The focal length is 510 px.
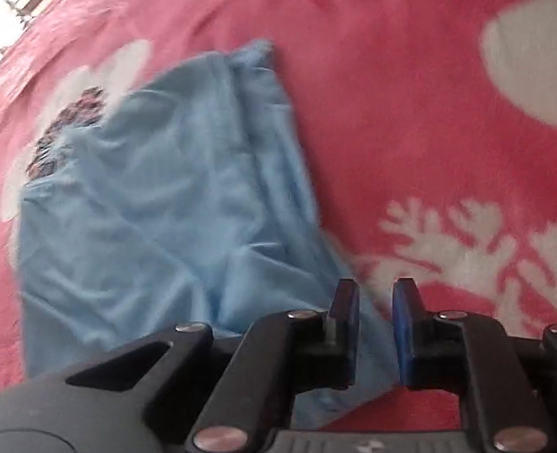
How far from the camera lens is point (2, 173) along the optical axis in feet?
1.812

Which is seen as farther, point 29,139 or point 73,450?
point 29,139

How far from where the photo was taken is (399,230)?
218mm

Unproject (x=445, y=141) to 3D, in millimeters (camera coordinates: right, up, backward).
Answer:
(78, 40, -228)

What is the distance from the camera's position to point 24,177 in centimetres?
49.9

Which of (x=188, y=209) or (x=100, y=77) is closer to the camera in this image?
(x=188, y=209)

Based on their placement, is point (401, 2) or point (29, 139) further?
point (29, 139)

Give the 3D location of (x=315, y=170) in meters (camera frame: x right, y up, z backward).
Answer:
(0.019, 0.029, -0.261)

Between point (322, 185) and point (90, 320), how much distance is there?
0.527 feet

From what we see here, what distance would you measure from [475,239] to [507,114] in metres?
0.066

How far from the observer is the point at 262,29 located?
1.176ft

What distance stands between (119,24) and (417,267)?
48.9 centimetres

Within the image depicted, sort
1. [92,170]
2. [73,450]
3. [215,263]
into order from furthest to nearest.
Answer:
[92,170] > [215,263] > [73,450]

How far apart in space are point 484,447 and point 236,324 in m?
0.163

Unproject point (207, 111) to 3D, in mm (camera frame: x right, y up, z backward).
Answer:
(-44, 68, -302)

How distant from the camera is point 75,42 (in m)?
0.604

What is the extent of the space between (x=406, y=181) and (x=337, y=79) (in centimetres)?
9.0

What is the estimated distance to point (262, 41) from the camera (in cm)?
33.4

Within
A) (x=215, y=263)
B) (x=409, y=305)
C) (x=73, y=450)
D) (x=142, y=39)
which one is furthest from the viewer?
(x=142, y=39)

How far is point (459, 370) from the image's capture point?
0.087 metres

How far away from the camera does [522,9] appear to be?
23.4cm

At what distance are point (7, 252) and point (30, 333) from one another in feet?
0.528

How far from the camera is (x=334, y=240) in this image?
9.21 inches
